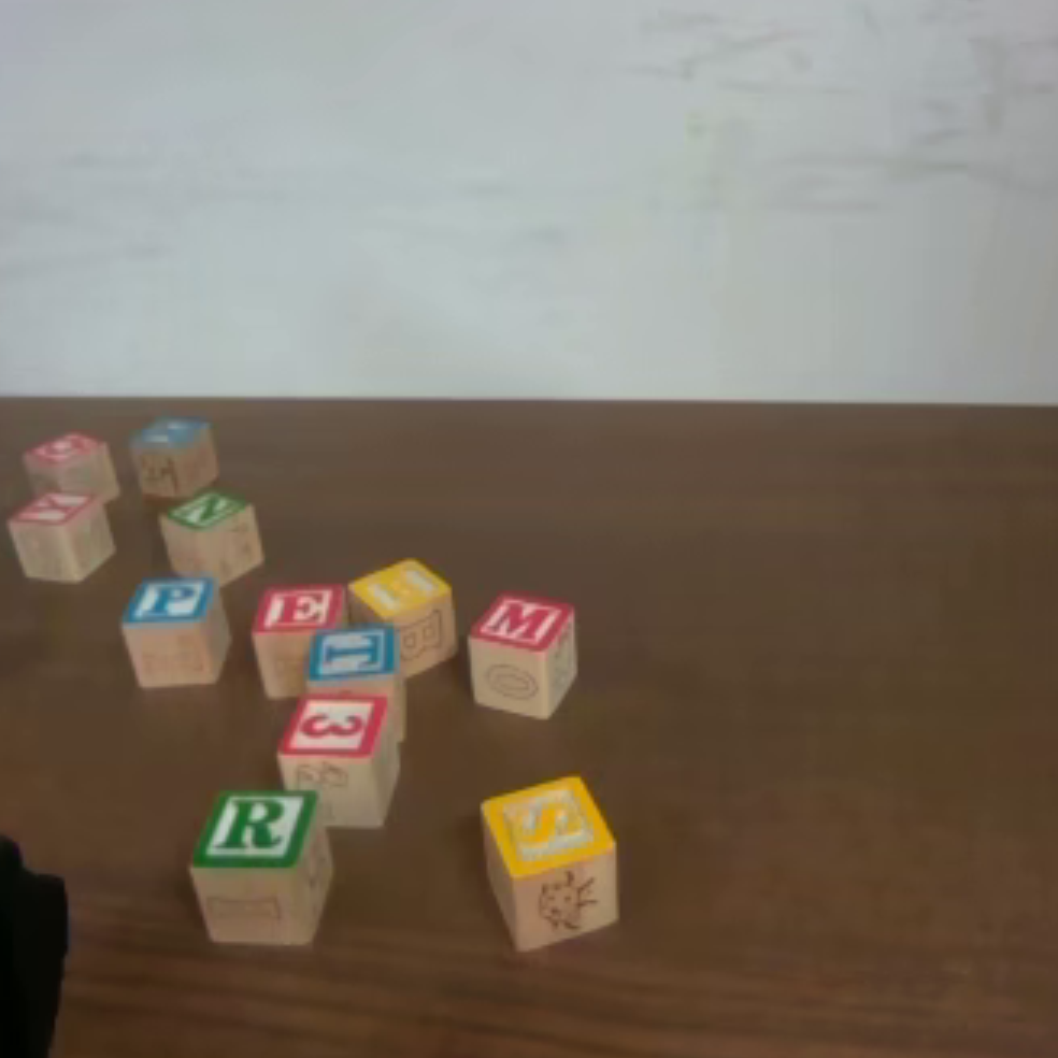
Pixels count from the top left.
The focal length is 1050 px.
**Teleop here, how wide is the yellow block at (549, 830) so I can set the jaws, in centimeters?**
3 centimeters

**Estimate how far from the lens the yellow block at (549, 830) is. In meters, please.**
0.29 meters

